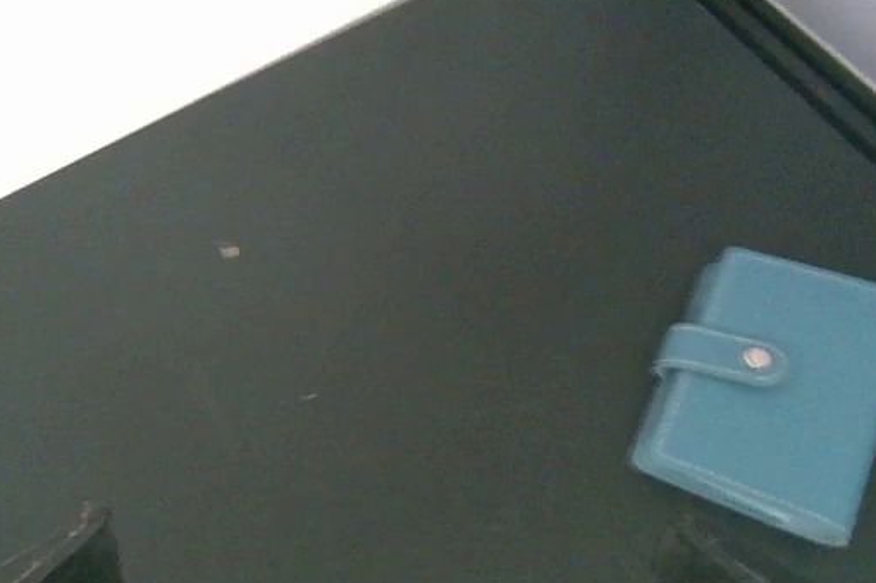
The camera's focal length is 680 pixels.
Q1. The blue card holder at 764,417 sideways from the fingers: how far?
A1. 5.8 in right or so.

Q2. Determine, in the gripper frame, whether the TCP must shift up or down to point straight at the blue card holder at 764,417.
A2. Move the gripper down.

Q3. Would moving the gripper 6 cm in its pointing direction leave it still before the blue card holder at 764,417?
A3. Yes

